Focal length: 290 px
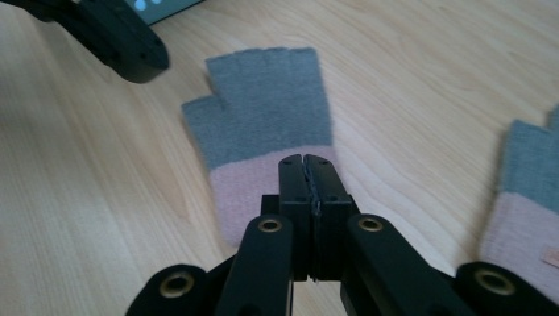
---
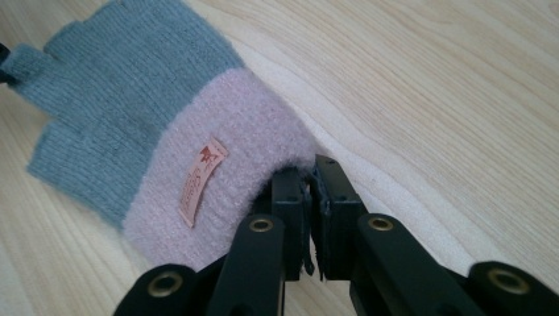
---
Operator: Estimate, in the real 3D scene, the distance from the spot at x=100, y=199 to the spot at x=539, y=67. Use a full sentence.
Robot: Measured in 3D, the distance from the spot at x=100, y=199 to the spot at x=539, y=67 is 24.5cm.
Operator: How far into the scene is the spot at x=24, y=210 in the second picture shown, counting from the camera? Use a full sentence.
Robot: The distance from the camera to the spot at x=24, y=210 in the second picture shown is 14.3cm.
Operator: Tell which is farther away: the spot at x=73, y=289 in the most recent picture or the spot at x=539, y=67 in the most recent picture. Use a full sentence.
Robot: Of the two, the spot at x=73, y=289 in the most recent picture and the spot at x=539, y=67 in the most recent picture, the farther is the spot at x=539, y=67 in the most recent picture.
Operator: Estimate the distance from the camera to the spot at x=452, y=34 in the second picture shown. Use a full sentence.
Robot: The distance between the lens and the spot at x=452, y=34 in the second picture shown is 17.9cm.
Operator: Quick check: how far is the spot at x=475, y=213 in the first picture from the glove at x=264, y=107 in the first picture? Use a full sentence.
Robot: From the spot at x=475, y=213 in the first picture to the glove at x=264, y=107 in the first picture it is 15.9cm.
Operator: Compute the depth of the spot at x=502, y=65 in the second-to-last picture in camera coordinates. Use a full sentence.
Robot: From the lens, the spot at x=502, y=65 in the second-to-last picture is about 24.0cm away.
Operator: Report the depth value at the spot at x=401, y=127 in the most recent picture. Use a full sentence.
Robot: In camera coordinates, the spot at x=401, y=127 in the most recent picture has a depth of 15.7cm.
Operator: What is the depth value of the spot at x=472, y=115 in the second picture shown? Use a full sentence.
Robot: The spot at x=472, y=115 in the second picture shown is at a depth of 15.9cm.
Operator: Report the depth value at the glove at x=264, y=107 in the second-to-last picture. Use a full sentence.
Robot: The glove at x=264, y=107 in the second-to-last picture has a depth from the camera of 21.2cm.
